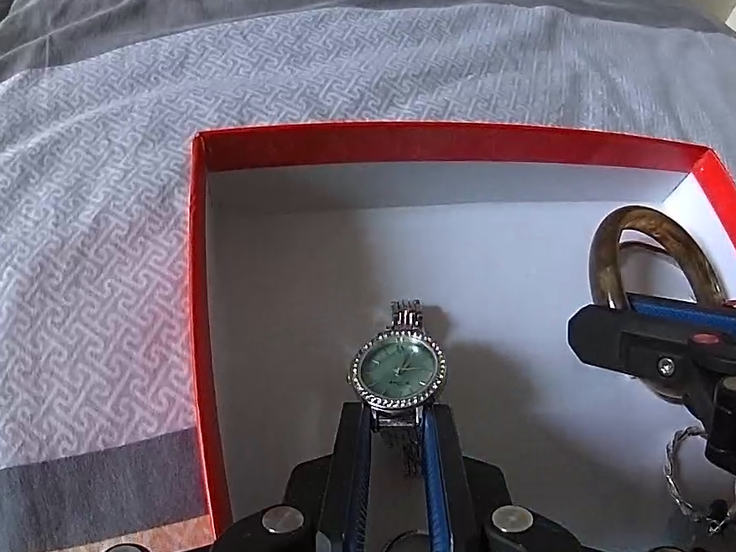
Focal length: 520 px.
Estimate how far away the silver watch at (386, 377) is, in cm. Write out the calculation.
Real span ~ 2.3 cm
Edge pixels: (351, 367), (438, 393)
Apparent span = sqrt((438 - 351)**2 + (393 - 367)**2) = 91 px
Distance = focal length * real span / apparent span = 520 * 2.3 / 91 = 13.1 cm
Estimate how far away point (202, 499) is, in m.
0.116
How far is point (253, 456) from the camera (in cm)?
12.5
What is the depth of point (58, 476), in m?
0.107
